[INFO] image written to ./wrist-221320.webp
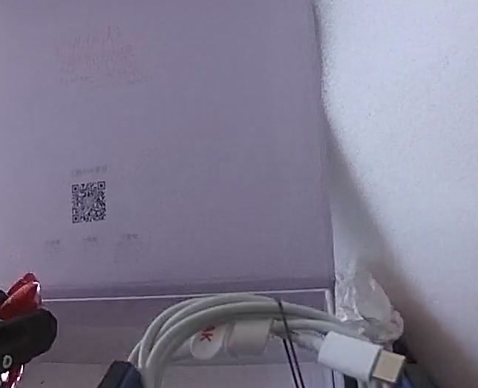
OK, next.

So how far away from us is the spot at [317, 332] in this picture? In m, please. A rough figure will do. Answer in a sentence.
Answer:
Relative to the camera, the spot at [317, 332] sits at a depth of 0.12 metres.
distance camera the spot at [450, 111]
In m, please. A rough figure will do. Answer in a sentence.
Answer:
Along the camera's viewing axis, the spot at [450, 111] is 0.15 metres out.
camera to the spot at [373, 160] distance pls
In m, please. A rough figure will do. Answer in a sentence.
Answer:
Measured from the camera, the spot at [373, 160] is 0.18 metres away.
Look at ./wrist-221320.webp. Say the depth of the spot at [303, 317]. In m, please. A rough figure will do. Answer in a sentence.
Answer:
The camera is separated from the spot at [303, 317] by 0.12 metres.
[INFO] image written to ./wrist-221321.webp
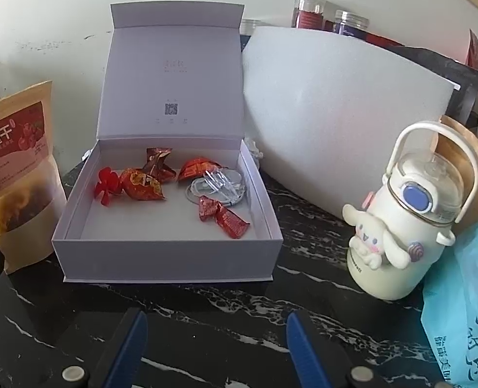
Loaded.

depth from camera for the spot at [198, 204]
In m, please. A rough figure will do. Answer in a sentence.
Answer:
The image puts the spot at [198, 204] at a depth of 0.39 metres.
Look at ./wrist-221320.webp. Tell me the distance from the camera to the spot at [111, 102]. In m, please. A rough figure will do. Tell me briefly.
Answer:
The depth of the spot at [111, 102] is 0.22 metres.
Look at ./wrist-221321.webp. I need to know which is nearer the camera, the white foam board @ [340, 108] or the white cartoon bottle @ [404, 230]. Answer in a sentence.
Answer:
For the white foam board @ [340, 108] versus the white cartoon bottle @ [404, 230], closer to the camera is the white cartoon bottle.
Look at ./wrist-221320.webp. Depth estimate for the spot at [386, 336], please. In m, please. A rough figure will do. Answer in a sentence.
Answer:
The distance between the camera and the spot at [386, 336] comes out to 0.19 metres.
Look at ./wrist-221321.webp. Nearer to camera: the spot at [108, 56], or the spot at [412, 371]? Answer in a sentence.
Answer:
Of the spot at [108, 56] and the spot at [412, 371], the camera is closer to the spot at [412, 371].
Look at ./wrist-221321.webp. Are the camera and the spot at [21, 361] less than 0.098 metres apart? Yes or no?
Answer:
No
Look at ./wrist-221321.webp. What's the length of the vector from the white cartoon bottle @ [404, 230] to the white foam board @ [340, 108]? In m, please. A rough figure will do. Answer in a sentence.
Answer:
The segment joining the white cartoon bottle @ [404, 230] and the white foam board @ [340, 108] has a length of 0.19 metres.
